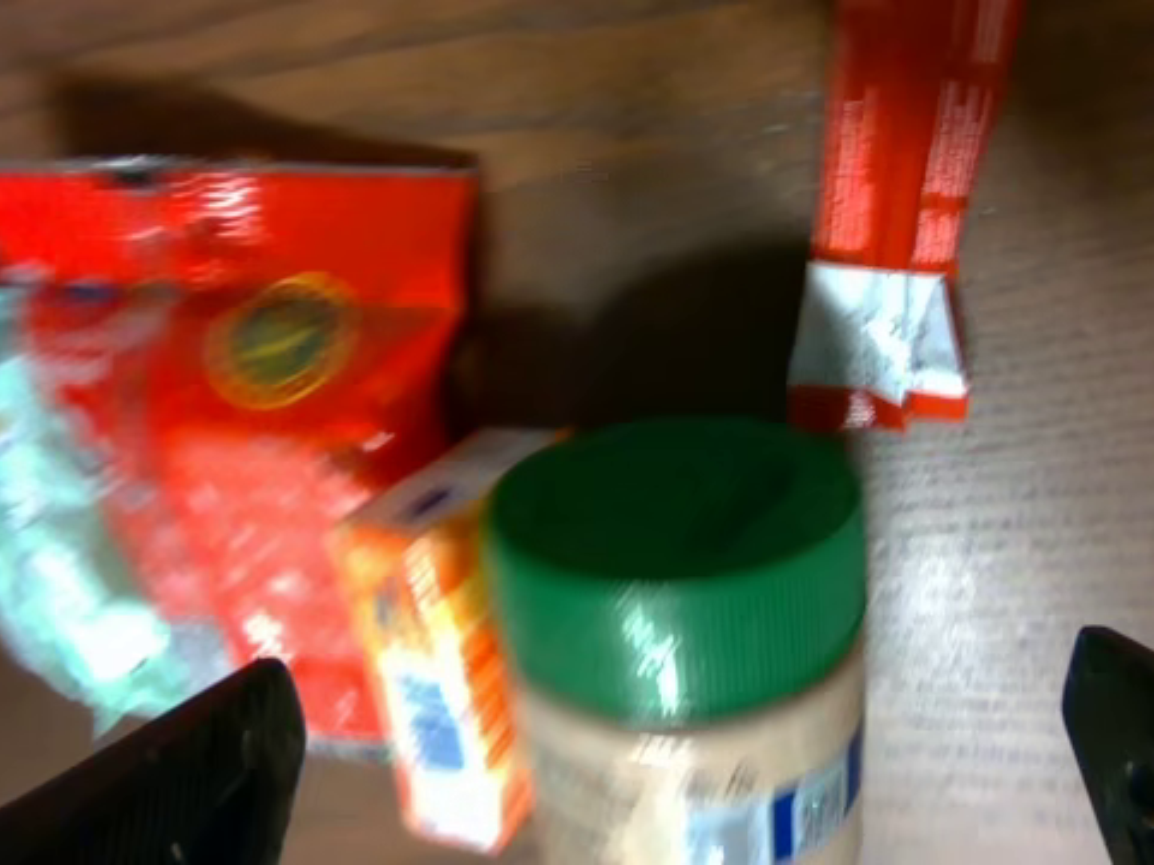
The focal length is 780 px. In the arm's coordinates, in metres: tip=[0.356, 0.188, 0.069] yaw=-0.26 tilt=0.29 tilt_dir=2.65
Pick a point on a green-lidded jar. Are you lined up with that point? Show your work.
Green-lidded jar: pixel (679, 551)
Where the gripper would land: (695, 636)
Error right in the picture ≈ -0.005 m
Error up in the picture ≈ 0.009 m
Picture right, in the arm's axes = (cos(yaw), sin(yaw)) = (cos(-0.26), sin(-0.26)) = (0.966, -0.257)
Picture up, in the arm's axes = (-sin(yaw), cos(yaw)) = (0.257, 0.966)
Move = error right × picture right + error up × picture up = -0.005 × (0.966, -0.257) + 0.009 × (0.257, 0.966) = (-0.003, 0.010) m
Goal = tip + move = (0.356, 0.188) + (-0.003, 0.010) = (0.353, 0.198) m
Distance to move = √((-0.003)² + 0.010²) = 0.010 m
Lined up (within 0.02 m)? 0.010 < 0.02, so yes
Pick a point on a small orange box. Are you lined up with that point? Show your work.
Small orange box: pixel (407, 541)
Where the gripper would land: (695, 636)
Error right in the picture ≈ -0.054 m
Error up in the picture ≈ 0.001 m
Picture right, in the arm's axes = (cos(yaw), sin(yaw)) = (cos(-0.26), sin(-0.26)) = (0.966, -0.257)
Picture up, in the arm's axes = (-sin(yaw), cos(yaw)) = (0.257, 0.966)
Move = error right × picture right + error up × picture up = -0.054 × (0.966, -0.257) + 0.001 × (0.257, 0.966) = (-0.052, 0.015) m
Goal = tip + move = (0.356, 0.188) + (-0.052, 0.015) = (0.304, 0.203) m
Distance to move = √((-0.052)² + 0.015²) = 0.054 m
Lined up (within 0.02 m)? 0.054 ≥ 0.02, so no
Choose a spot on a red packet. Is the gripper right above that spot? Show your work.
Red packet: pixel (924, 49)
Where the gripper would land: (695, 636)
Error right in the picture ≈ 0.022 m
Error up in the picture ≈ 0.079 m
Picture right, in the arm's axes = (cos(yaw), sin(yaw)) = (cos(-0.26), sin(-0.26)) = (0.966, -0.257)
Picture up, in the arm's axes = (-sin(yaw), cos(yaw)) = (0.257, 0.966)
Move = error right × picture right + error up × picture up = 0.022 × (0.966, -0.257) + 0.079 × (0.257, 0.966) = (0.042, 0.071) m
Goal = tip + move = (0.356, 0.188) + (0.042, 0.071) = (0.398, 0.259) m
Distance to move = √(0.042² + 0.071²) = 0.082 m
Lined up (within 0.02 m)? 0.082 ≥ 0.02, so no
